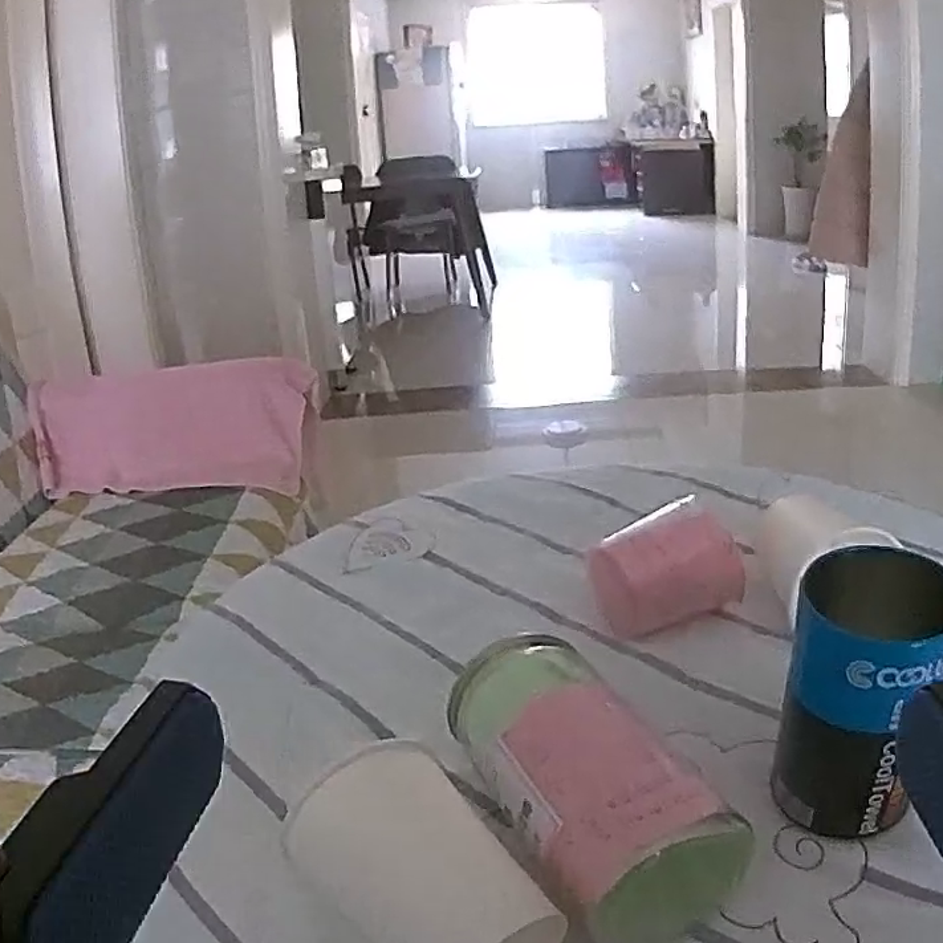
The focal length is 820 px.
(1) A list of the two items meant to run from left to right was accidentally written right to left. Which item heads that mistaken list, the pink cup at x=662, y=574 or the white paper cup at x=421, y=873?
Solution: the pink cup
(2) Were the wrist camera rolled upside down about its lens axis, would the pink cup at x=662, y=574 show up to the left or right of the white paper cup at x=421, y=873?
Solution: left
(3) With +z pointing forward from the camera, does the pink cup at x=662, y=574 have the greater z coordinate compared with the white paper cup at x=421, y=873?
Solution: yes
